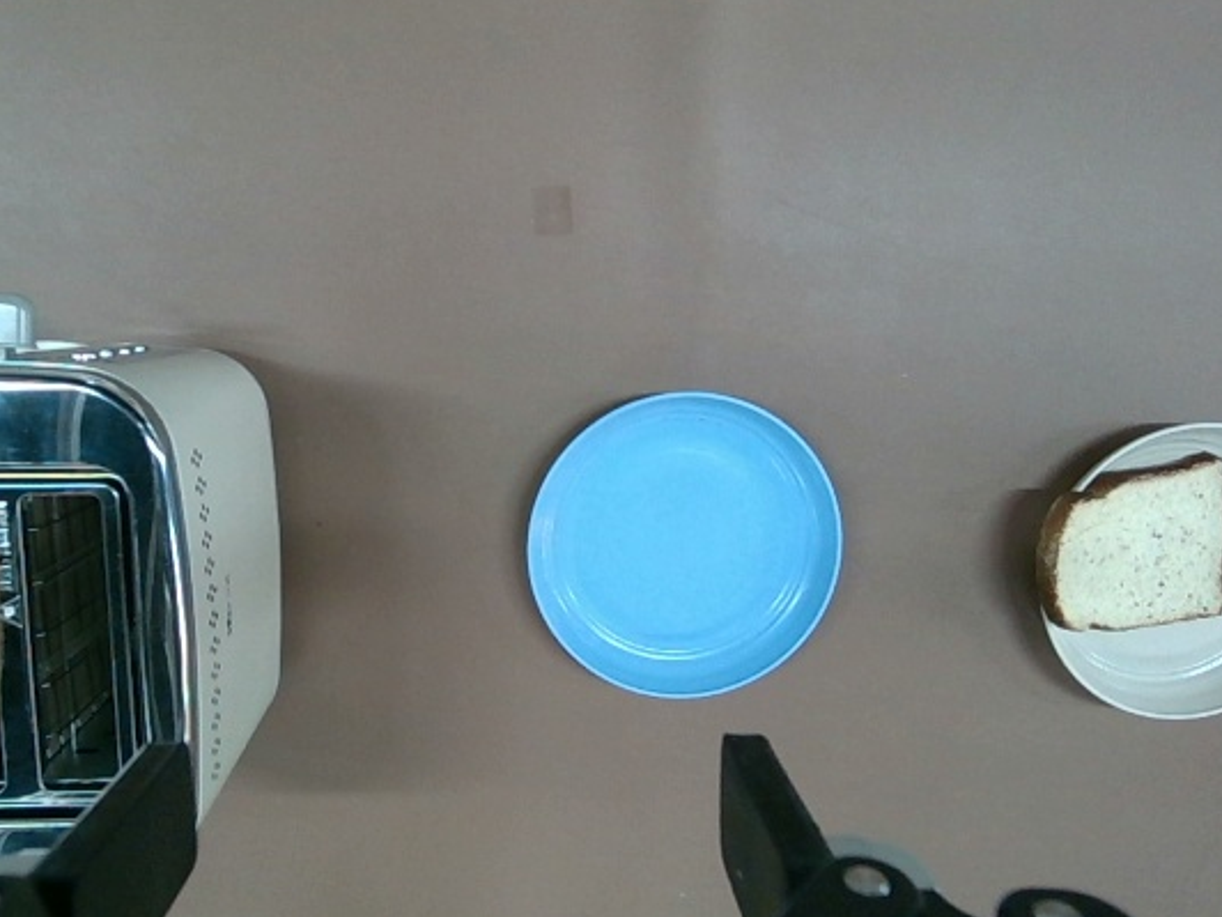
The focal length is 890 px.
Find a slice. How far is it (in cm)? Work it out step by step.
Location: (1133, 548)
Opposite edges: (1124, 471), (1147, 626)
Size in pixels = √((1147 - 1124)² + (626 - 471)²) = 157 px
Actual size ≈ 10.2 cm
Depth = focal length · actual size / size in pixels = 890 · 10.2 / 157 = 57.8 cm
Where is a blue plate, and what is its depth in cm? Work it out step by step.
Location: (687, 534)
Opposite edges: (529, 545), (839, 545)
Size in pixels = 839 - 529 = 310 px
Actual size ≈ 19.7 cm
Depth = focal length · actual size / size in pixels = 890 · 19.7 / 310 = 56.6 cm
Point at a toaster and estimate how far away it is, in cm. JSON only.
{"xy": [111, 465], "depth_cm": 38.1}
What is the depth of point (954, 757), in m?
0.606
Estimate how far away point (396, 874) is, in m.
0.608
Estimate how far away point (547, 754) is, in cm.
59.8
